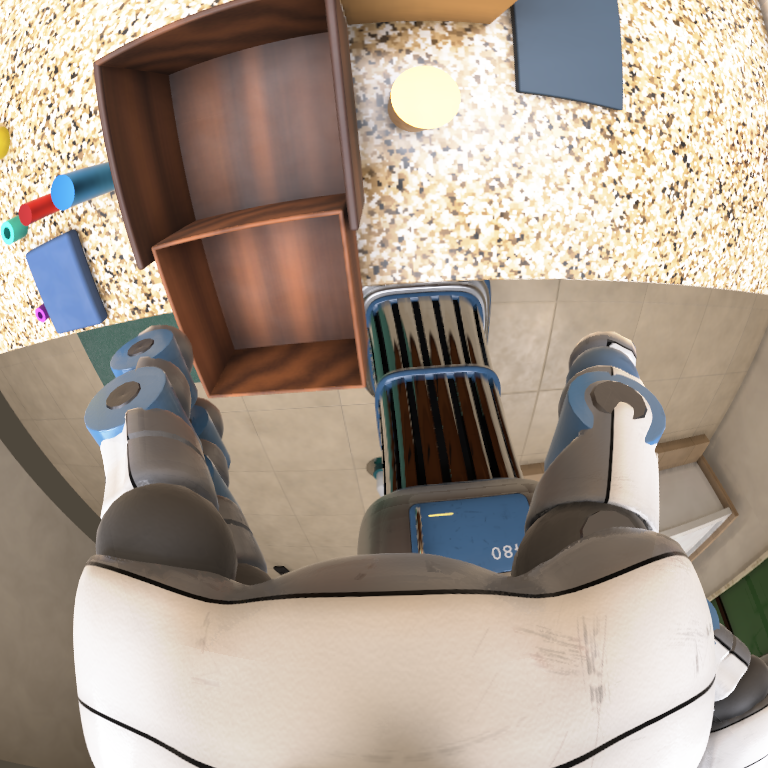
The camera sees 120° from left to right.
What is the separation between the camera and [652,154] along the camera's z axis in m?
0.207

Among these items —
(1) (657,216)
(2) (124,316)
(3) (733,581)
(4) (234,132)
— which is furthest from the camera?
(3) (733,581)

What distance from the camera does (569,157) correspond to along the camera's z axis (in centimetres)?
22.0

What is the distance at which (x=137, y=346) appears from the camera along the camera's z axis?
0.088m

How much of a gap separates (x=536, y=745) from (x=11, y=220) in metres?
0.466

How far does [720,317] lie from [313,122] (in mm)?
2096

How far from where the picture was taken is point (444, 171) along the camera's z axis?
0.767ft

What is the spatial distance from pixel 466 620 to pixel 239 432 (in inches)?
72.62

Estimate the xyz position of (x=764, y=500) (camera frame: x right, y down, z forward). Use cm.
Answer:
(237.2, 72.6, 130.0)

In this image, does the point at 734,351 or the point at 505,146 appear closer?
the point at 505,146

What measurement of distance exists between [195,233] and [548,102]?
0.263m

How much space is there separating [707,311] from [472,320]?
140.4 cm

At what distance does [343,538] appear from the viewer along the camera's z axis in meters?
2.363

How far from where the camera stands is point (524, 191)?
9.47 inches

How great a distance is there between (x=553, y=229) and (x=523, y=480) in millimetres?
424

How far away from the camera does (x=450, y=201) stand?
0.248m

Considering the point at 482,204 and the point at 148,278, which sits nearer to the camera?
the point at 482,204

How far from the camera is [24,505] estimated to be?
6.568ft

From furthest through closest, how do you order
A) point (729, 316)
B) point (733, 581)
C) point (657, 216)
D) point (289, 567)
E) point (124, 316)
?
point (289, 567), point (733, 581), point (729, 316), point (124, 316), point (657, 216)

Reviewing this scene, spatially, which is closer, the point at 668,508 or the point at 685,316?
the point at 685,316

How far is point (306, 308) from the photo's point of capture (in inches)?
11.29

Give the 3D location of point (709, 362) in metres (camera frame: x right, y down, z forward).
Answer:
(1.820, -0.120, 1.471)

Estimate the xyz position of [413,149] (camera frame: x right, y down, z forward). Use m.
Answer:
(0.021, -0.168, 0.224)
